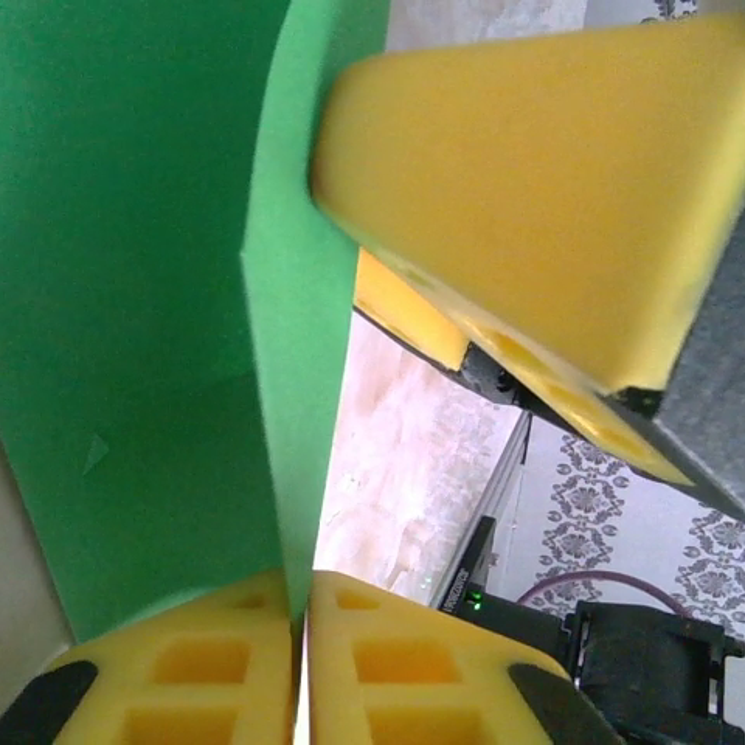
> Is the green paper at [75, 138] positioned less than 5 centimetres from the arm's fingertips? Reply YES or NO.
NO
